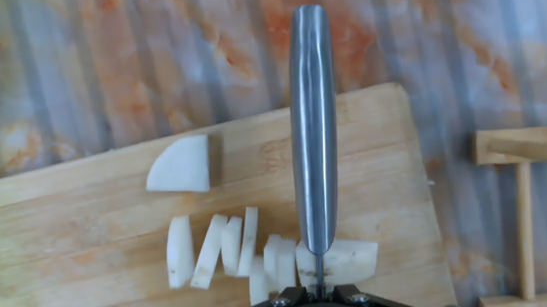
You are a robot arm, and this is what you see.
How long is the thin cut slice at column 178, row 238, measured along its longest visible side? -> 1.8 inches.
Calculate the distance from the thin cut slice at column 178, row 238 to the bamboo cutting board at column 87, row 296. -> 3.3 inches.
The bamboo cutting board is how far from the camera? -> 11.8 inches.
